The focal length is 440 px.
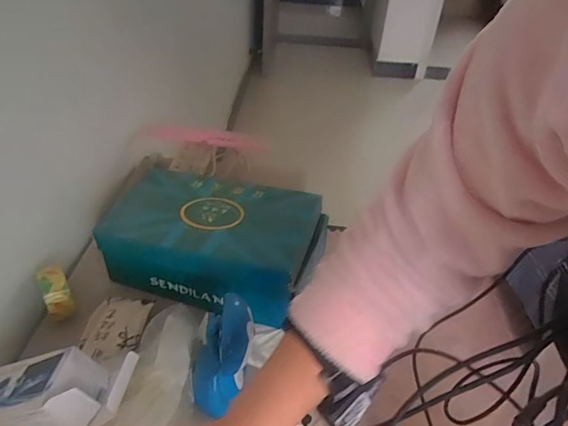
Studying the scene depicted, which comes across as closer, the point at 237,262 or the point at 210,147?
the point at 237,262

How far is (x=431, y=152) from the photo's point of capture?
308 millimetres

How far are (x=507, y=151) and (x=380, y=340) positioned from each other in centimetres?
19.7

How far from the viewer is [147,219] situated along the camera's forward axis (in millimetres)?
720

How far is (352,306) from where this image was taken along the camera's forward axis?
371 mm

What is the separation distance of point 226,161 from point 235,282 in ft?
1.48

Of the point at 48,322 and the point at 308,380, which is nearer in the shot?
the point at 308,380

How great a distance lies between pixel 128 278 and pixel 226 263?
0.20m

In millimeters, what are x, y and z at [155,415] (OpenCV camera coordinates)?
(-156, 246, 528)

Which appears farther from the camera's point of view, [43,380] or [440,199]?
[43,380]

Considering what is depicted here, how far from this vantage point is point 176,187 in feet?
2.58

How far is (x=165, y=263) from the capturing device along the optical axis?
0.69 meters

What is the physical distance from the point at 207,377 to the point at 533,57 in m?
0.49

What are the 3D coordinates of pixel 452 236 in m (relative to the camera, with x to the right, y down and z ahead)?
(0.118, 0.016, 0.309)

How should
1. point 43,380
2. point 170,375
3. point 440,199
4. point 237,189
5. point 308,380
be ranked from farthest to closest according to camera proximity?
point 237,189, point 170,375, point 43,380, point 308,380, point 440,199

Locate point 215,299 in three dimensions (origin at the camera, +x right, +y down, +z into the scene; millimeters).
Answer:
(-109, 138, 698)

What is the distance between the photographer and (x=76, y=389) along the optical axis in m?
0.45

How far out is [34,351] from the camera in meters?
0.66

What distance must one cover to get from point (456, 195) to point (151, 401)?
1.435 feet

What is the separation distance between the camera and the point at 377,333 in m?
0.38

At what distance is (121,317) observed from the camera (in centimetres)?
64.5

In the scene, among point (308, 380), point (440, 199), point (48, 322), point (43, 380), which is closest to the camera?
point (440, 199)

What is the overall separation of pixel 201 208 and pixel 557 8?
607mm
